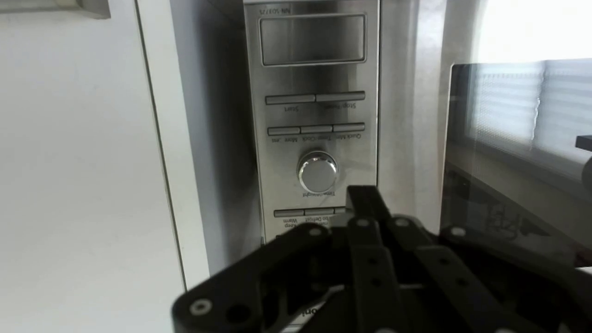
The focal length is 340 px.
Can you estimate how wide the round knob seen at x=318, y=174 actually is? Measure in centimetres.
Around 2.9 cm
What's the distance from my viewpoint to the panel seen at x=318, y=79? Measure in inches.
Around 8.9 in
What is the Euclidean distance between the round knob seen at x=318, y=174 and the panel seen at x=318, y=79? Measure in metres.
Around 0.064 m
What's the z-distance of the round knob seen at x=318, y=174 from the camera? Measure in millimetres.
Around 236 mm
